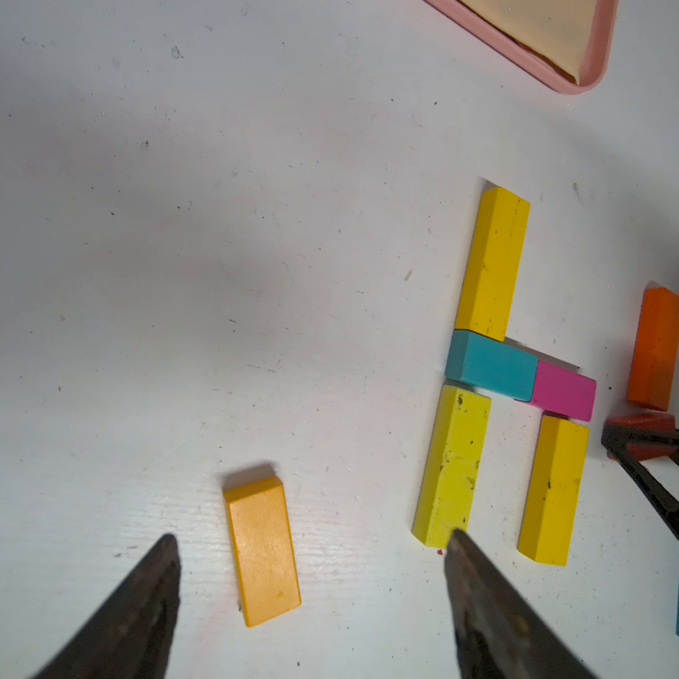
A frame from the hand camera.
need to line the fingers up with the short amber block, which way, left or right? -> Left.
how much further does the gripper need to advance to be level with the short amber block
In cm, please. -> 5.9 centimeters.
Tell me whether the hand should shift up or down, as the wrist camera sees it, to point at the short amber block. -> Down.
